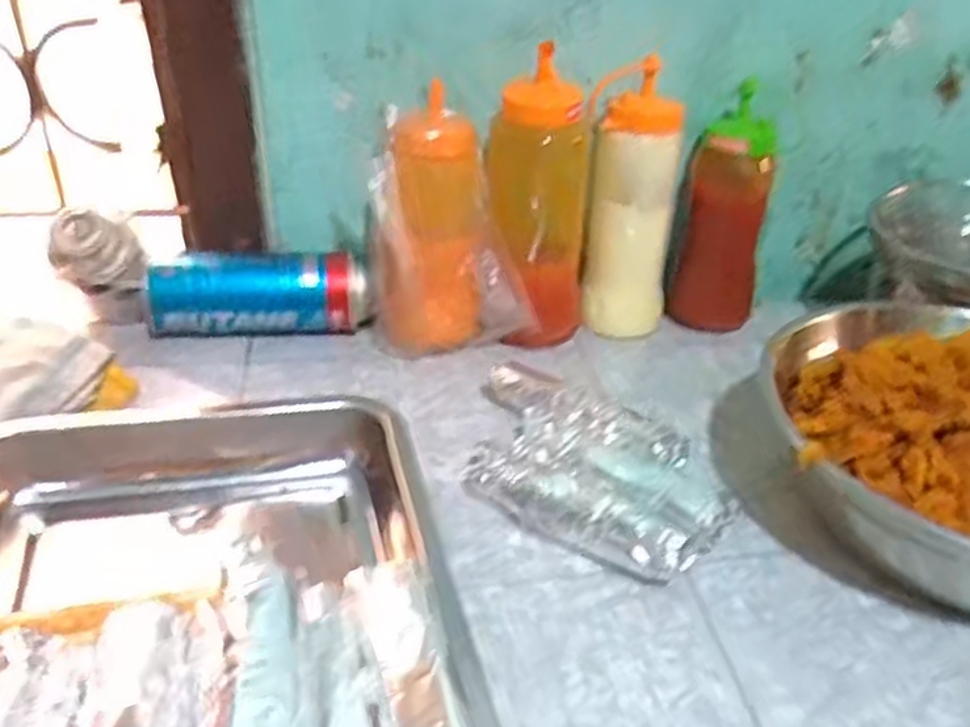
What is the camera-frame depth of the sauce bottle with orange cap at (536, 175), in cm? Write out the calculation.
Edges: (542, 42), (542, 348)
Physical span across the line of sight ≈ 24.3 cm
Span in the image = 348 - 42 = 306 px
Focal length ≈ 870 px
Distance from the camera = focal length · physical span / span in the image = 870 · 24.3 / 306 = 69.1 cm
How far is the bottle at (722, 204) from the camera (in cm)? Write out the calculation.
Edges: (749, 77), (704, 332)
Physical span across the line of sight ≈ 22.5 cm
Span in the image = √((749 - 704)² + (332 - 77)²) = 259 px
Distance from the camera = focal length · physical span / span in the image = 870 · 22.5 / 259 = 75.6 cm
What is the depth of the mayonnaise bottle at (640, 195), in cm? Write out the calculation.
Edges: (649, 54), (615, 339)
Physical span across the line of sight ≈ 23.8 cm
Span in the image = √((649 - 615)² + (339 - 54)²) = 287 px
Distance from the camera = focal length · physical span / span in the image = 870 · 23.8 / 287 = 72.1 cm
